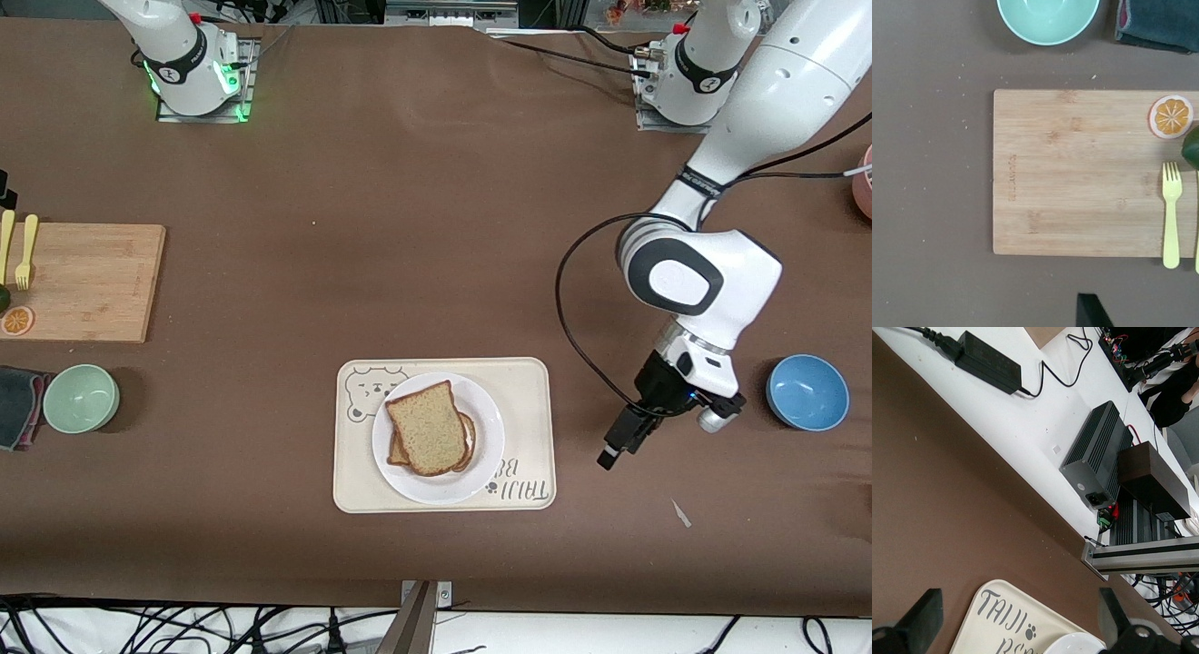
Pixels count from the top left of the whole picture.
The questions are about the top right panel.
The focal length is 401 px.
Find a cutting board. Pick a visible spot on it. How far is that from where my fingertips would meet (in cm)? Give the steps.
Where the fingertips would meet: pixel (962, 302), depth ~ 16.4 cm
Cutting board: pixel (1090, 171), depth ~ 54.7 cm
Ahead = object depth - fingertip depth = 54.7 - 16.4 = 38.3 cm
Right of the fingertips ~ 14.9 cm
Down from the fingertips ~ -4.0 cm
Total distance = sqrt(ahead**2 + right**2 + down**2) = sqrt(38.3**2 + 14.9**2 + (-4.0)**2) = 41.3 cm
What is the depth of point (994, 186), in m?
0.560
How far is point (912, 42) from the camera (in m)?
0.532
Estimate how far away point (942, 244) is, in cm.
60.0
